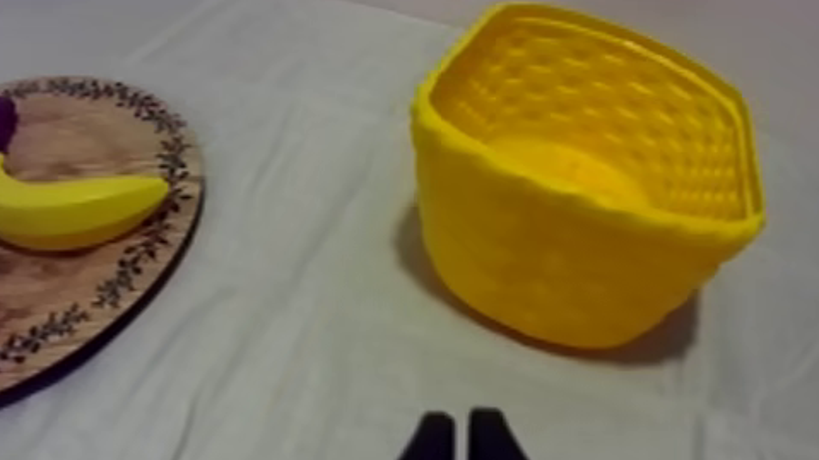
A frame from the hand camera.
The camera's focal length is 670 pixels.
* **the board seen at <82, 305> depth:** 29 cm
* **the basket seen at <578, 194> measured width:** 16 cm
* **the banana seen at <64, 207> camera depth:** 29 cm
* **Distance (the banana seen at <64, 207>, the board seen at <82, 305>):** 5 cm
